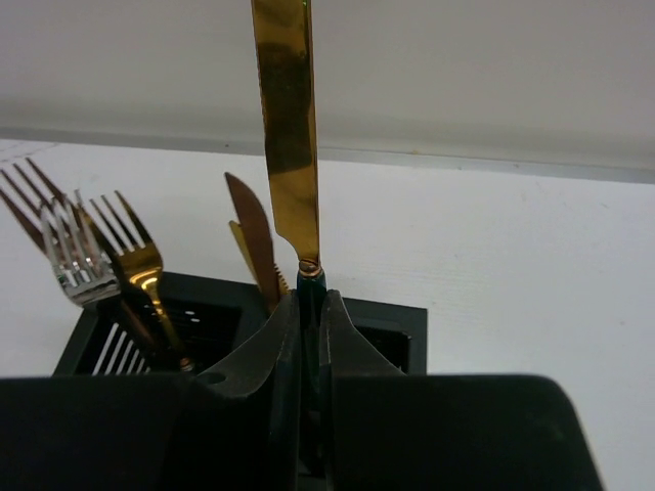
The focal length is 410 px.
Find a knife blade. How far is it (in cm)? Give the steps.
Pixel: (249, 209)
Edge pixels: (245, 243), (270, 236)
Size in pixels = sqrt((270 - 245)**2 + (243 - 236)**2) = 26 px
Physical size ~ 1.2 cm
Depth = focal length * physical size / size in pixels = 410 * 1.2 / 26 = 18.9 cm
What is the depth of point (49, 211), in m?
0.20
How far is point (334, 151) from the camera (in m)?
0.47
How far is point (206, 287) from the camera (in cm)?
22.4
